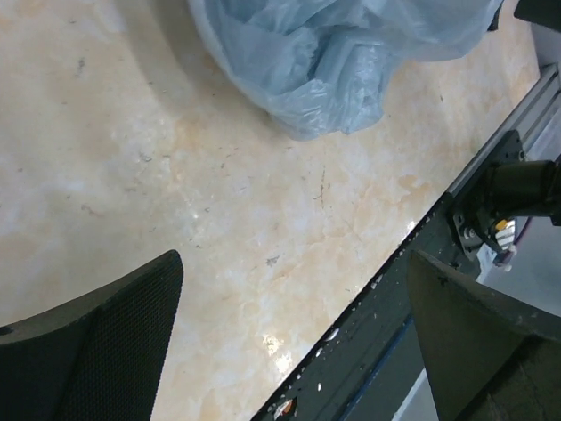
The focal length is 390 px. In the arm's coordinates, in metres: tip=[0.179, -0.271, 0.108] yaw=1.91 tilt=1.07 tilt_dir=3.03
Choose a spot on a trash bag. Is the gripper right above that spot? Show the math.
Trash bag: pixel (310, 52)
Spot straight below the gripper: (190, 249)
Error right in the image ≈ 0.037 m
Error up in the image ≈ 0.105 m
Image right, in the arm's axes = (cos(yaw), sin(yaw)) = (cos(1.91), sin(1.91)) = (-0.333, 0.943)
Image up, in the arm's axes = (-sin(yaw), cos(yaw)) = (-0.943, -0.333)
Move = error right × image right + error up × image up = 0.037 × (-0.333, 0.943) + 0.105 × (-0.943, -0.333) = (-0.111, 0.000) m
Goal = tip + move = (0.179, -0.271) + (-0.111, 0.000) = (0.068, -0.271) m
Distance to move = √((-0.111)² + 0.000²) = 0.111 m
Lined up (within 0.02 m)? 0.111 ≥ 0.02, so no
